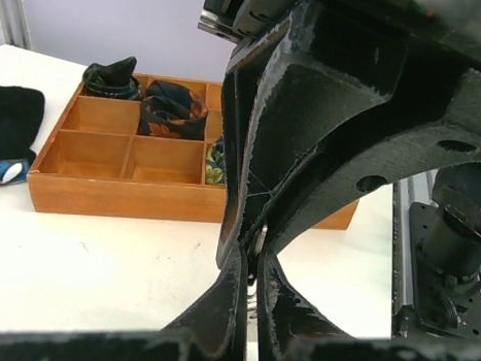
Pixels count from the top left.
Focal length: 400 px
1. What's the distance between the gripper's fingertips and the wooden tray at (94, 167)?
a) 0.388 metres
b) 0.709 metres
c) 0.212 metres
a
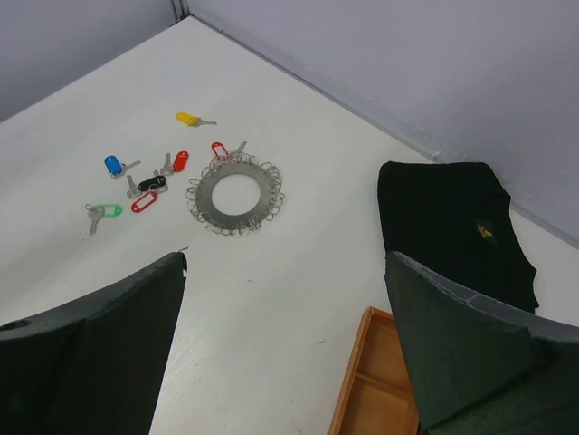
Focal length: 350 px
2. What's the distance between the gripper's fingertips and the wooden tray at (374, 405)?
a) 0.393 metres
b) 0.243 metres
a
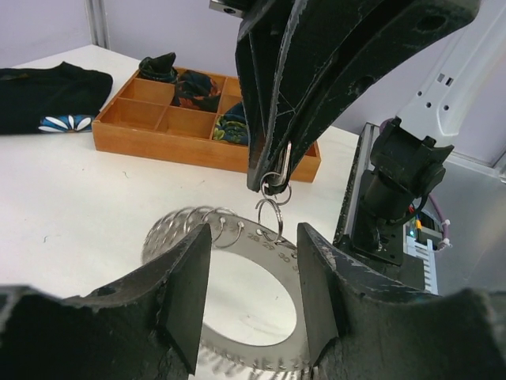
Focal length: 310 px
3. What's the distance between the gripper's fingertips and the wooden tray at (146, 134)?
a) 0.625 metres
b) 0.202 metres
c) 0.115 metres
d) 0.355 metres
d
